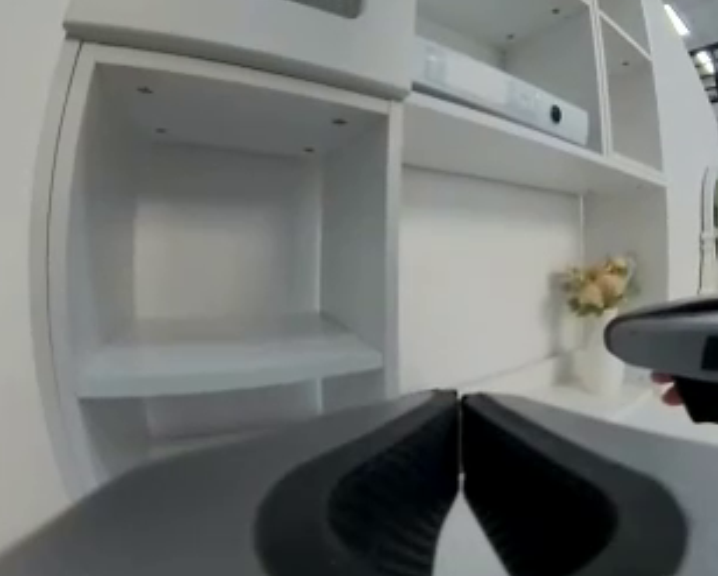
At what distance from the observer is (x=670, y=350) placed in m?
0.134

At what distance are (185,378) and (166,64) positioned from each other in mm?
239

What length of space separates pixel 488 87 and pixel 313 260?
1.167 feet

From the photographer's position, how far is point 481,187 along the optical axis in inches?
26.04

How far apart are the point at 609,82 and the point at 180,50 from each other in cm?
92.7

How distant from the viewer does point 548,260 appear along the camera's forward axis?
0.760m

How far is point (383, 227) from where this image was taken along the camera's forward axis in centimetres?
33.0

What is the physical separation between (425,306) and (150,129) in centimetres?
50.0

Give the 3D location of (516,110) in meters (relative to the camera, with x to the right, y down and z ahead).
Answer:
(0.186, -0.218, 0.366)

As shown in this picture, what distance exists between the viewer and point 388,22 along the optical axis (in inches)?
11.01

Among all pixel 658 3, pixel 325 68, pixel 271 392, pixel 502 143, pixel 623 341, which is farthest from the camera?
pixel 658 3

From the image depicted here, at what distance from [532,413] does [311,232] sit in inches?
19.43

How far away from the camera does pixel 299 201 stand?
537mm

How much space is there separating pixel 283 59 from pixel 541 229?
695 millimetres

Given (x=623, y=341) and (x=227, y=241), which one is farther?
(x=227, y=241)

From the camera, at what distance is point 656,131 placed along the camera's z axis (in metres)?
0.555

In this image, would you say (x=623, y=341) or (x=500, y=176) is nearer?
(x=623, y=341)

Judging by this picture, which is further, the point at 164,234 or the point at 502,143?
the point at 164,234

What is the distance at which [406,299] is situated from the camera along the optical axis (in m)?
0.628

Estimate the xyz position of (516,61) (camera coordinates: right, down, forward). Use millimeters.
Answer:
(319, -489, 604)

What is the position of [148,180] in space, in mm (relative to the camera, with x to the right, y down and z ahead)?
(-292, -132, 460)

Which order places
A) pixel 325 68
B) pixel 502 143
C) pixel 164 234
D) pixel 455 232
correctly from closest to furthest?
pixel 325 68, pixel 502 143, pixel 164 234, pixel 455 232

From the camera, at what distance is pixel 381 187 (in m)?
0.332
